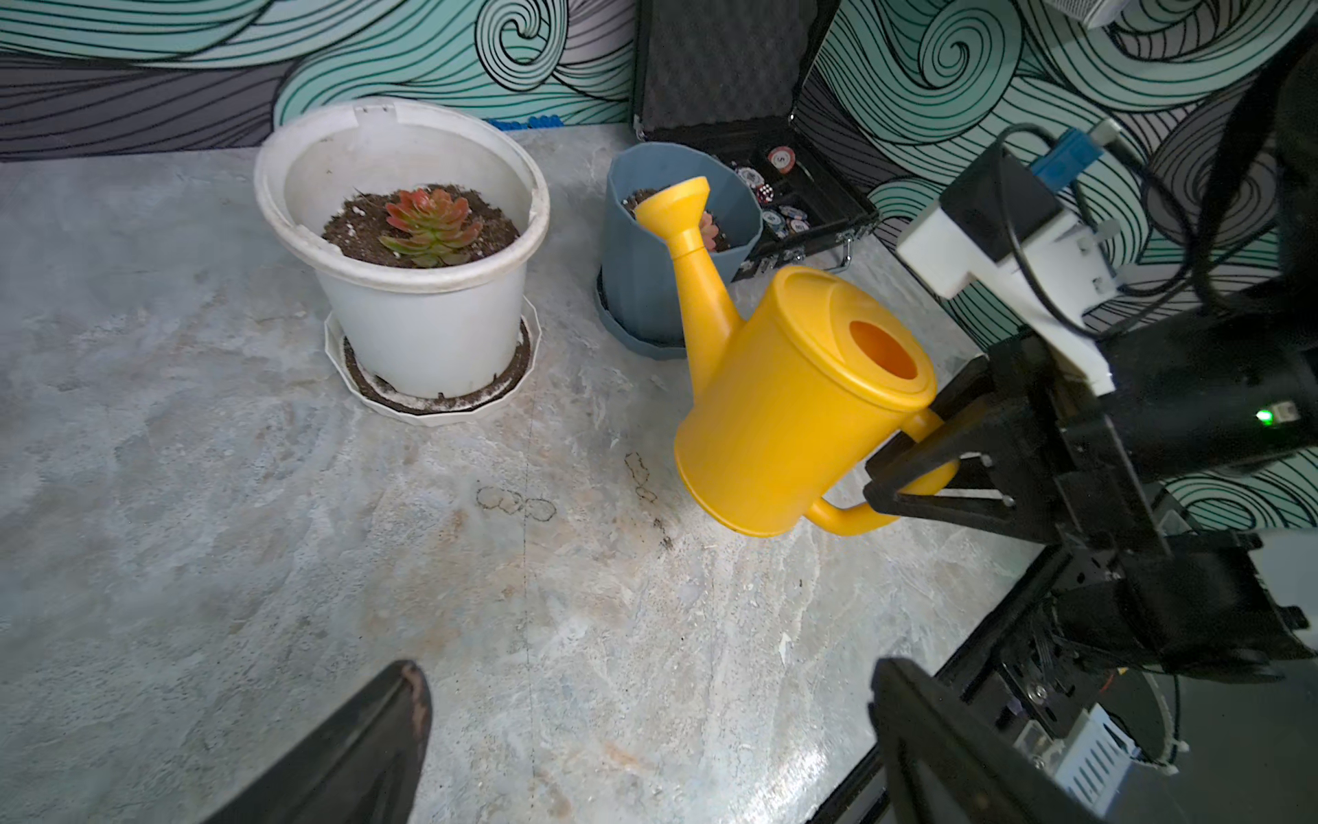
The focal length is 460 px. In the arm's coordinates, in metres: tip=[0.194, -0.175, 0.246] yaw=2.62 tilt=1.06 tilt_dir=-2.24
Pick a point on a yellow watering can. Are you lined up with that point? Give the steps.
Yellow watering can: pixel (812, 379)
Spot straight below the gripper: (552, 719)
Error right in the picture ≈ 0.085 m
Error up in the picture ≈ 0.117 m
Picture right, in the arm's axes = (cos(yaw), sin(yaw)) = (cos(2.62), sin(2.62)) = (-0.867, 0.498)
Picture up, in the arm's axes = (-sin(yaw), cos(yaw)) = (-0.498, -0.867)
Move = error right · picture right + error up · picture up = 0.085 · (-0.867, 0.498) + 0.117 · (-0.498, -0.867) = (-0.132, -0.059) m
Goal = tip + move = (0.194, -0.175) + (-0.132, -0.059) = (0.062, -0.234) m
Length of the move = √((-0.132)² + (-0.059)²) = 0.145 m
Lined up (within 0.02 m)? 0.145 ≥ 0.02, so no
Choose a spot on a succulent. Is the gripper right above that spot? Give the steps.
Succulent: pixel (428, 213)
Spot straight below the gripper: (552, 719)
Error right in the picture ≈ -0.125 m
Error up in the picture ≈ 0.273 m
Picture right, in the arm's axes = (cos(yaw), sin(yaw)) = (cos(2.62), sin(2.62)) = (-0.867, 0.498)
Picture up, in the arm's axes = (-sin(yaw), cos(yaw)) = (-0.498, -0.867)
Move = error right · picture right + error up · picture up = -0.125 · (-0.867, 0.498) + 0.273 · (-0.498, -0.867) = (-0.028, -0.299) m
Goal = tip + move = (0.194, -0.175) + (-0.028, -0.299) = (0.166, -0.474) m
Length of the move = √((-0.028)² + (-0.299)²) = 0.300 m
Lined up (within 0.02 m)? 0.300 ≥ 0.02, so no
